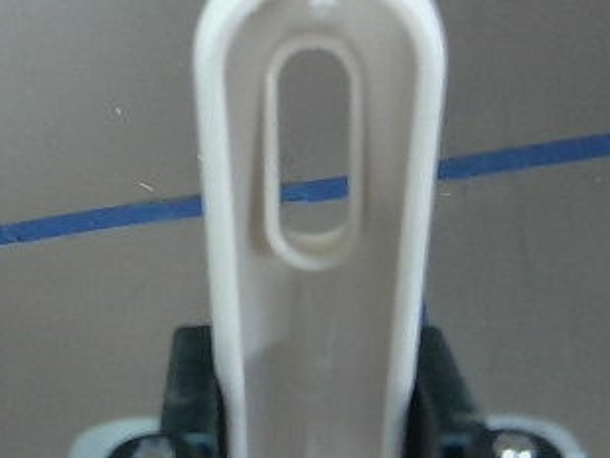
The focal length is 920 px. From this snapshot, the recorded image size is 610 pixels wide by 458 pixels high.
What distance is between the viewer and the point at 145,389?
447 millimetres

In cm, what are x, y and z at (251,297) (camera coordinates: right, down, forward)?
(-0.8, 1.0, 14.5)

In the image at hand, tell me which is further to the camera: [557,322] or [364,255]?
[557,322]

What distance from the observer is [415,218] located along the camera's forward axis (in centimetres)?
12.9

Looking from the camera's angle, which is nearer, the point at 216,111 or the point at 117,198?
the point at 216,111

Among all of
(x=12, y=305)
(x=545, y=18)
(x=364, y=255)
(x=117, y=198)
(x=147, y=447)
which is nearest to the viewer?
(x=147, y=447)

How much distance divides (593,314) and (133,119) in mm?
216

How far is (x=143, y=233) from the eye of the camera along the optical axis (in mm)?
407

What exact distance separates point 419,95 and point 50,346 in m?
0.355

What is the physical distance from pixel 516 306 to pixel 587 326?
3.3cm

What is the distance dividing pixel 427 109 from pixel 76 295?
1.088ft

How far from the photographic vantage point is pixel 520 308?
417mm

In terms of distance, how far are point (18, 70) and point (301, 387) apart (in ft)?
0.868

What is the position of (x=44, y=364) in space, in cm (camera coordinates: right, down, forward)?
(-12.5, 6.5, 44.3)

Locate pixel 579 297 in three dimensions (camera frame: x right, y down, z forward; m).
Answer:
(0.118, 0.029, 0.413)

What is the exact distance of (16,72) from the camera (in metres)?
0.375

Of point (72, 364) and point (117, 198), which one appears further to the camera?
point (72, 364)

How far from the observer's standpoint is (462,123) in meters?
0.378

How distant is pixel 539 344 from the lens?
1.393ft

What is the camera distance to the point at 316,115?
1.240ft

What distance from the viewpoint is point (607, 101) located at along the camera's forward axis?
0.371 meters

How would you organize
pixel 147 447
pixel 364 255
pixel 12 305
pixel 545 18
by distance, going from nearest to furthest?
1. pixel 147 447
2. pixel 364 255
3. pixel 545 18
4. pixel 12 305

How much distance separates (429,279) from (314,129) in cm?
8.6
